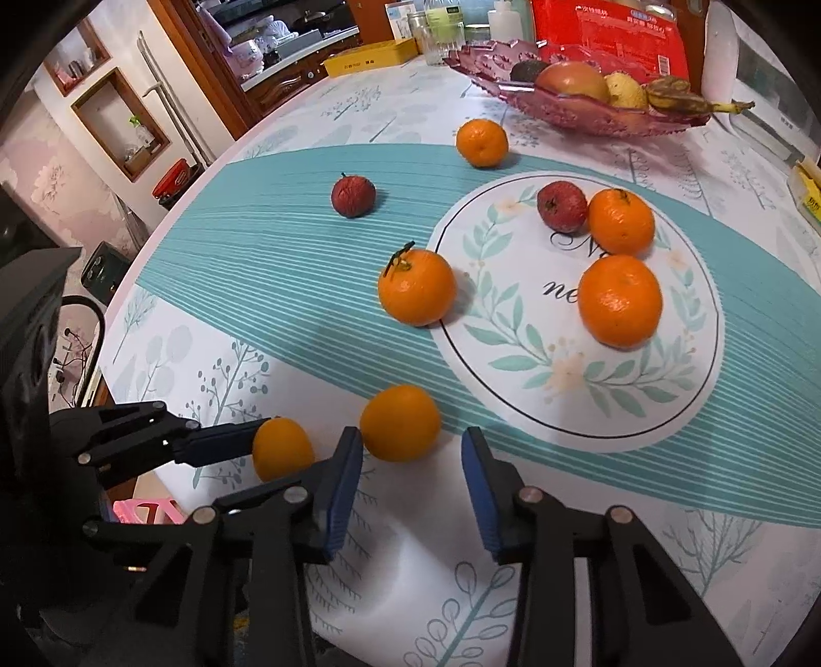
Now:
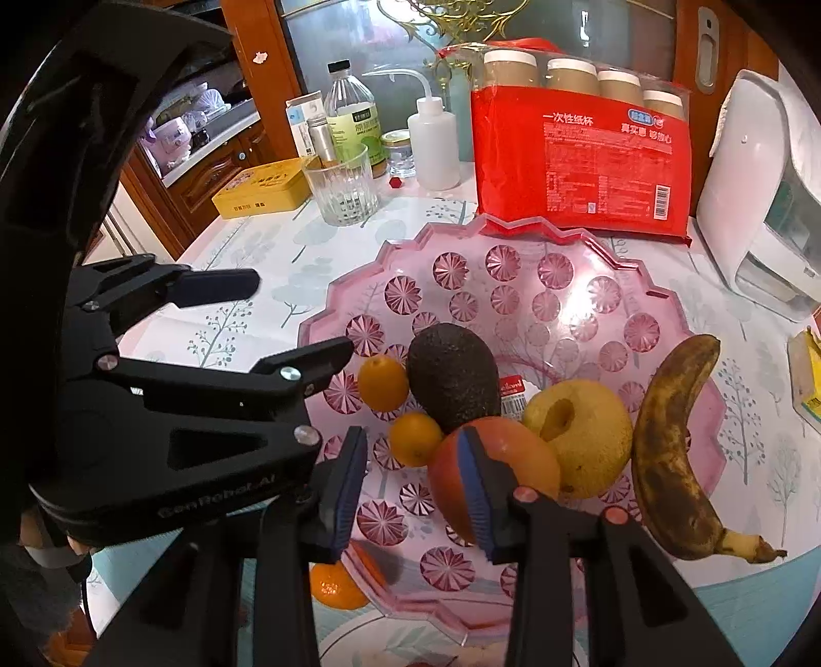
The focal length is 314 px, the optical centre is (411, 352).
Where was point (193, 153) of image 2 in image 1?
[266, 68]
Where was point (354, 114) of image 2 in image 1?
[448, 8]
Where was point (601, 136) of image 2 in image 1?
[614, 21]
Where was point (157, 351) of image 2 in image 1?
[283, 128]
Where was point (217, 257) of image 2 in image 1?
[335, 87]
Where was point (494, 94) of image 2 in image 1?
out of view
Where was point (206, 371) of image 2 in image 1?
moved
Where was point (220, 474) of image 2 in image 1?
on the gripper
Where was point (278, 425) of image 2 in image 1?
on the gripper
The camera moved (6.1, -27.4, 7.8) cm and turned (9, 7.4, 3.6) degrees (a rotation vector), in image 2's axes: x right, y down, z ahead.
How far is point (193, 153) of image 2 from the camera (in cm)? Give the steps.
Same point in image 1: (266, 68)
Lens distortion: too large to triangulate
Depth ≈ 88.0 cm
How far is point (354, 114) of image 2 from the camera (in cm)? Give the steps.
Same point in image 1: (448, 8)
Lens distortion: too large to triangulate
Depth ≈ 32.9 cm
